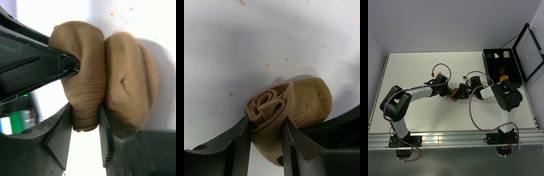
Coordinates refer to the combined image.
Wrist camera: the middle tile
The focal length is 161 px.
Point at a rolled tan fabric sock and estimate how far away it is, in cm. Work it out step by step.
Pixel: (301, 104)
Edge pixels: (254, 145), (317, 77)
Apparent size = sqrt((317 - 254)**2 + (145 - 77)**2) = 93 px
True size ~ 9.6 cm
Depth = focal length * true size / apparent size = 161 * 9.6 / 93 = 16.6 cm
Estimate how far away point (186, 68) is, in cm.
12.0
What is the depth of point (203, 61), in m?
0.124
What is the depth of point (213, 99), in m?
0.140
